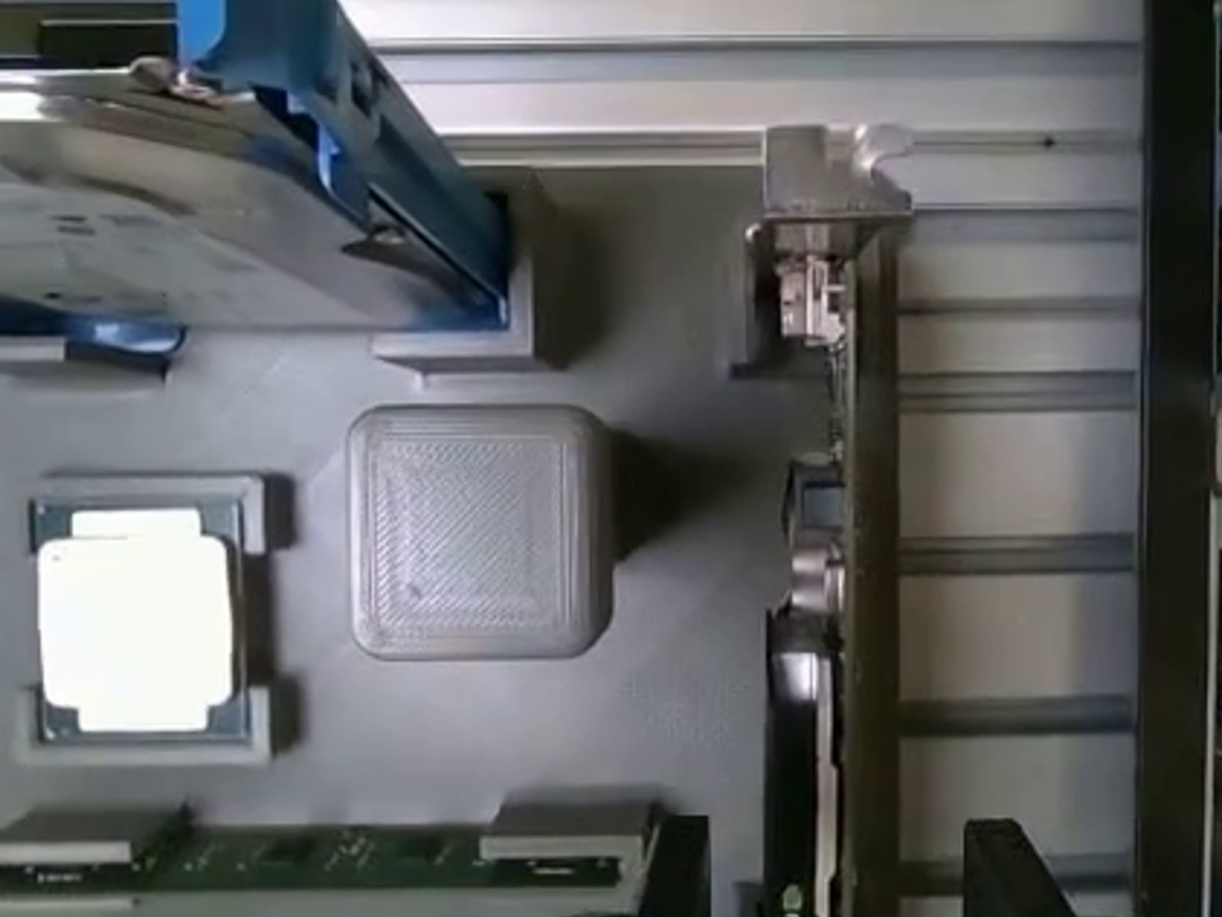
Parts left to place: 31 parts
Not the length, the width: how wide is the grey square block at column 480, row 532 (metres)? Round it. about 0.03m
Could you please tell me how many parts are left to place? There are 31 parts left to place.
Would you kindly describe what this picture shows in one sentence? The picture shows a top-down view of a grey fixture holding computer parts, including a shiny processor chip and green circuit boards, with a rounded grey block near the middle and ribbed metal panels along the top and right.
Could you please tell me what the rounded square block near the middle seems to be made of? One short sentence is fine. It seems to be made of grey plastic, possibly 3D printed.
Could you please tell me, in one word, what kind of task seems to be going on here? Assembly
